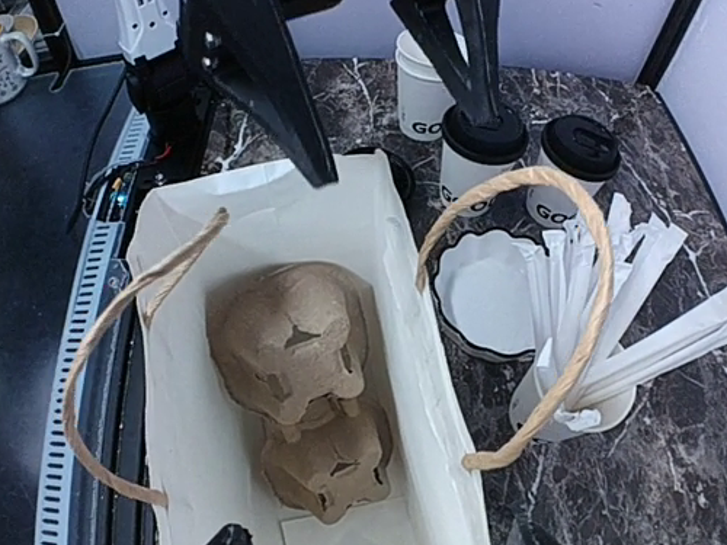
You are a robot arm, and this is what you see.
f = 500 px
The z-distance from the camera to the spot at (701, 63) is 0.626 meters.
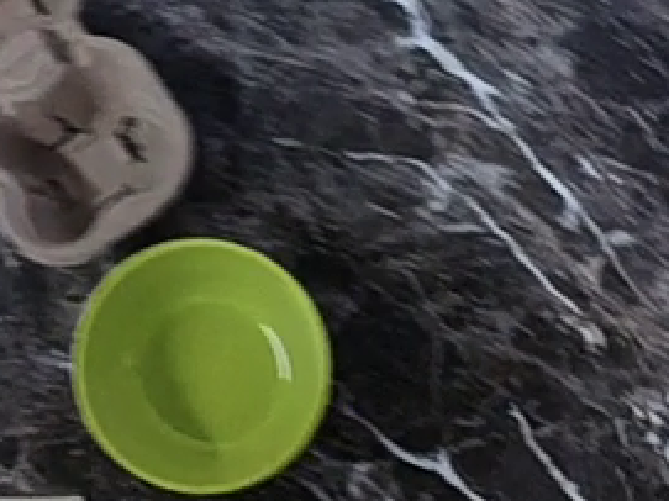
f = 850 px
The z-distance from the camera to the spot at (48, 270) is 0.426 meters.
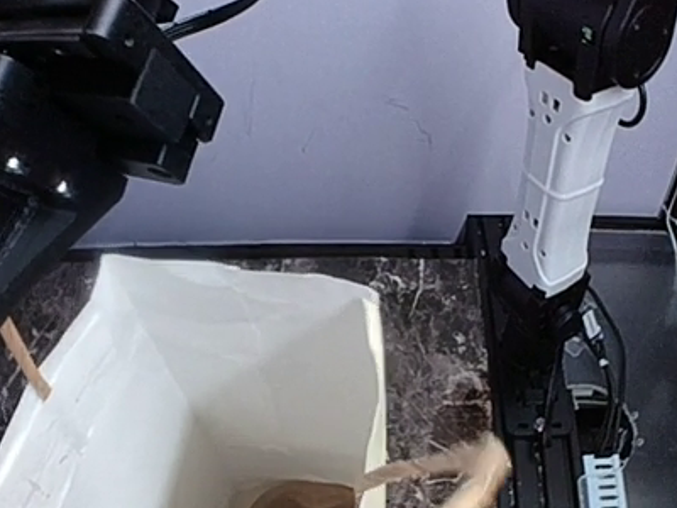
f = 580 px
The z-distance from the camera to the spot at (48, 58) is 0.120 meters.
